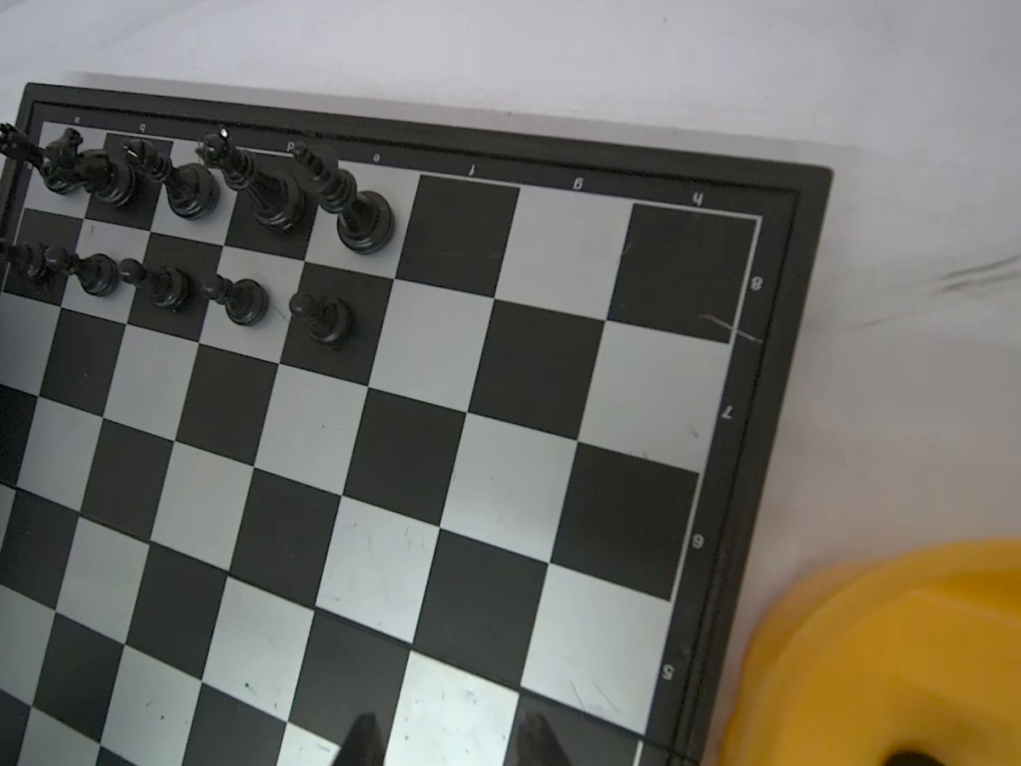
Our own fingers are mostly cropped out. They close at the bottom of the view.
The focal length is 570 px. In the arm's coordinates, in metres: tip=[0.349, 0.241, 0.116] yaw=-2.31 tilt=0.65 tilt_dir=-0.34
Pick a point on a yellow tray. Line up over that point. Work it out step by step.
Yellow tray: pixel (973, 611)
Going straight down, the gripper lands at: (516, 633)
Error right in the image ~ 0.124 m
Error up in the image ~ 0.008 m
Image right, in the arm's axes = (cos(yaw), sin(yaw)) = (cos(-2.31), sin(-2.31)) = (-0.674, -0.739)
Image up, in the arm's axes = (-sin(yaw), cos(yaw)) = (0.739, -0.674)
Move = error right * image right + error up * image up = 0.124 * (-0.674, -0.739) + 0.008 * (0.739, -0.674) = (-0.078, -0.097) m
Target = tip + move = (0.349, 0.241) + (-0.078, -0.097) = (0.271, 0.144) m
Distance to move = sqrt((-0.078)**2 + (-0.097)**2) = 0.124 m
Lined up to begin with (within 0.02 m)? 0.124 >= 0.02, so no
